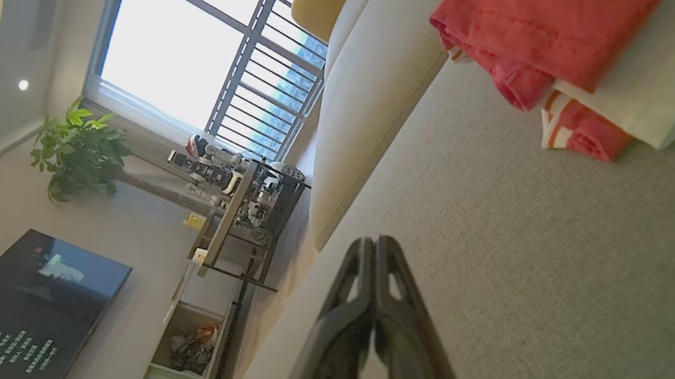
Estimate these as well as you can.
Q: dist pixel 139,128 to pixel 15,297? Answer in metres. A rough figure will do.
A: 2.2 m
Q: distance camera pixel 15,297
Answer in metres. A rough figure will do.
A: 2.5 m
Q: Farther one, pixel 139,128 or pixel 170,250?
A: pixel 139,128
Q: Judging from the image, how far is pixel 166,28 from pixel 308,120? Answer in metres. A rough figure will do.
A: 1.6 m
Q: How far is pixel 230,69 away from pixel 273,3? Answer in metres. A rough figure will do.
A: 0.8 m
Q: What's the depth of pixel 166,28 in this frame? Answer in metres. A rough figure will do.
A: 4.1 m
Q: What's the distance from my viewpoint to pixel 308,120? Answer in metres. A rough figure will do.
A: 4.2 m
